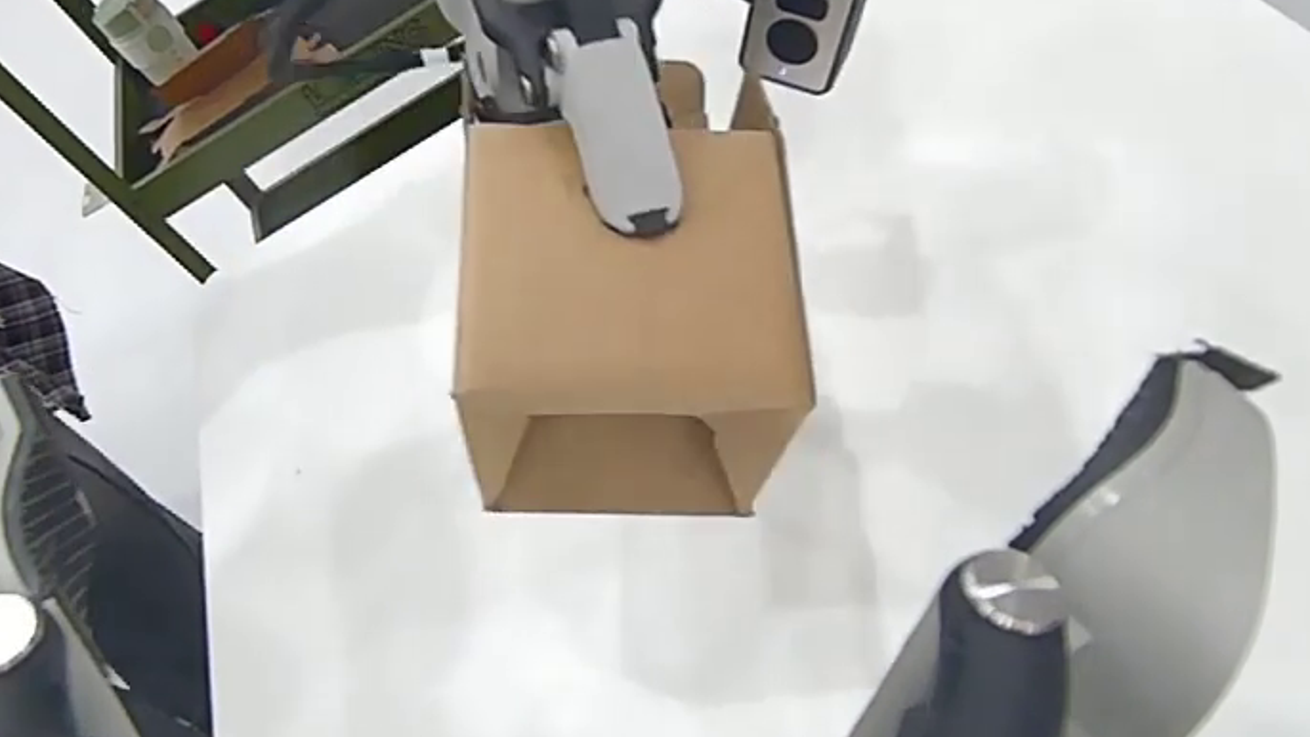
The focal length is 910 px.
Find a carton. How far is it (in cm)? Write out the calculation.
Position in the image: (619, 375)
Opposite edges: (461, 289), (801, 289)
Size in pixels = 801 - 461 = 340 px
True size: about 8.1 cm
Depth = focal length * true size / size in pixels = 910 * 8.1 / 340 = 21.7 cm
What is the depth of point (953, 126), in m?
0.439
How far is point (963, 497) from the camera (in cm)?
35.1
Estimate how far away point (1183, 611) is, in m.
0.074
